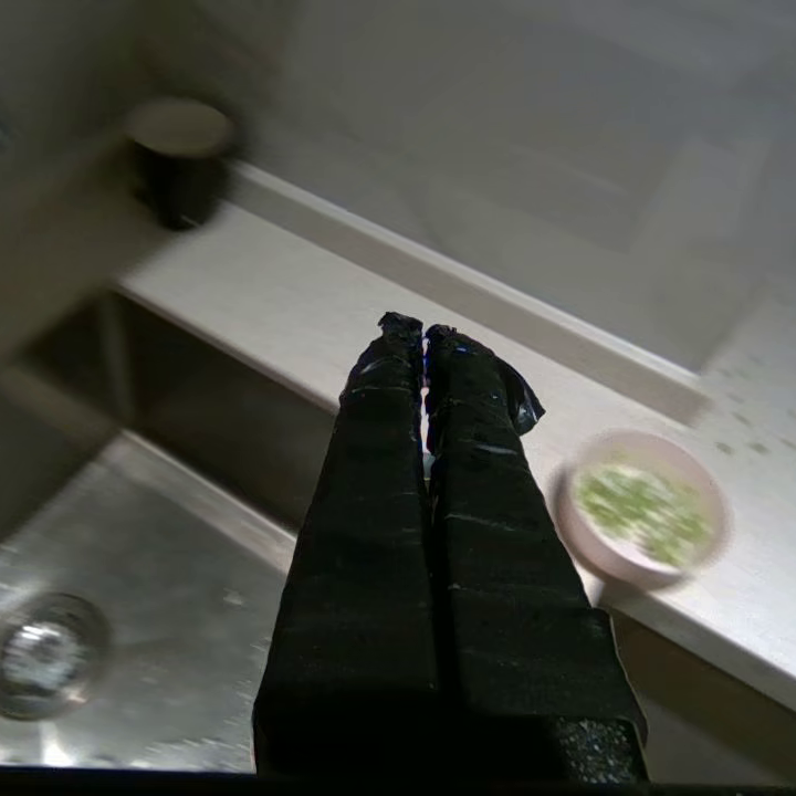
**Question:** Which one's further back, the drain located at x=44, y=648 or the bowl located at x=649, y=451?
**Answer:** the drain

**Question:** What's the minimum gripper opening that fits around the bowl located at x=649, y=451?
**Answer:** 11.5 cm

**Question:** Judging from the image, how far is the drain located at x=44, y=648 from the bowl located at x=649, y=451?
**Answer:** 55.0 cm

